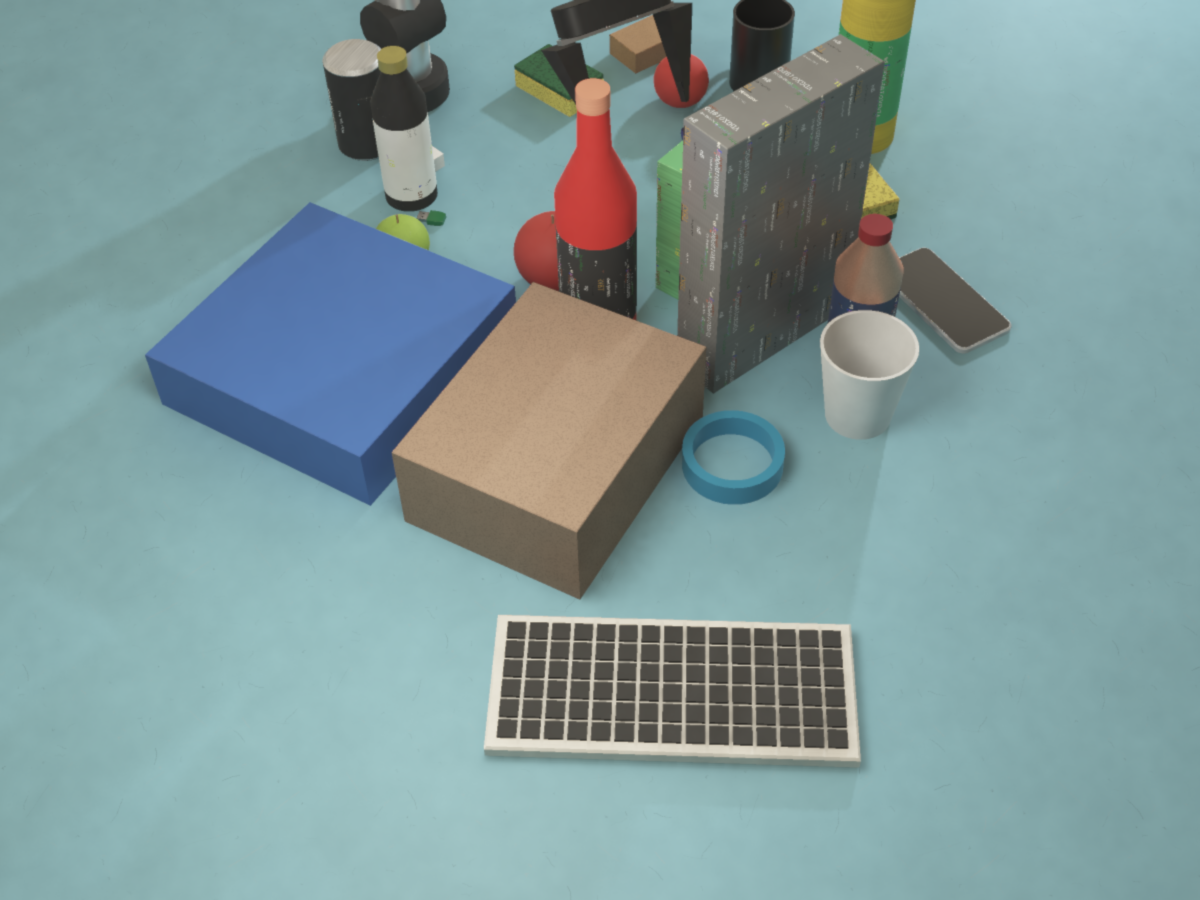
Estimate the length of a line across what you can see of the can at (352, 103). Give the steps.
Actual size ≈ 13.1 cm
Endpoints: (352, 39), (352, 158)
Apparent size = 158 - 39 = 119 px
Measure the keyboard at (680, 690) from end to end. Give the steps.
Actual size ≈ 29.9 cm
Endpoints: (491, 684), (855, 696)
Apparent size = √((855 - 491)² + (696 - 684)²) = 364 px
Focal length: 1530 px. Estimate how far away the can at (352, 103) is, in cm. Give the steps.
Distance from the camera = focal length × actual size / apparent size = 1530 × 13.1 / 119 = 168.4 cm
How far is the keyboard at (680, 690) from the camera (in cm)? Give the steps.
Distance from the camera = focal length × actual size / apparent size = 1530 × 29.9 / 364 = 125.7 cm
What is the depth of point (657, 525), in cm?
138.4
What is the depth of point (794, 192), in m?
1.36
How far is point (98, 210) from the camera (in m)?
1.68
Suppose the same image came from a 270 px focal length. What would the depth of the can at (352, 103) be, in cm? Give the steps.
Distance from the camera = focal length × actual size / apparent size = 270 × 13.1 / 119 = 29.7 cm
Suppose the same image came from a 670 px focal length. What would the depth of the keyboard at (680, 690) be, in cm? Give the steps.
Distance from the camera = focal length × actual size / apparent size = 670 × 29.9 / 364 = 55.0 cm
